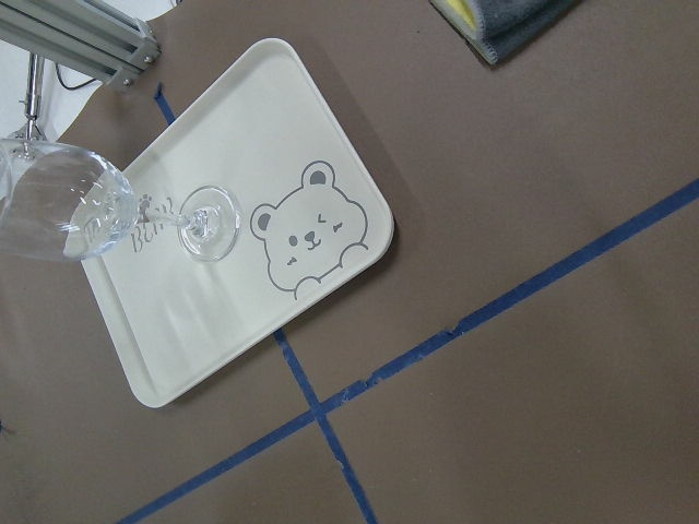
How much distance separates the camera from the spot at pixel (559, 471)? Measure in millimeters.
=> 331 millimeters
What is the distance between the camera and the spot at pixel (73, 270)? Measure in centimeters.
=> 55 centimeters
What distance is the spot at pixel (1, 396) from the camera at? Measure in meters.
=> 0.59 meters
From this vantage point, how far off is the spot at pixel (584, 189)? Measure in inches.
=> 13 inches
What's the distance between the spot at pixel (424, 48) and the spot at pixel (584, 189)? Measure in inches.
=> 6 inches
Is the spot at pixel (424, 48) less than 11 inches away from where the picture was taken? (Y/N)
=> N
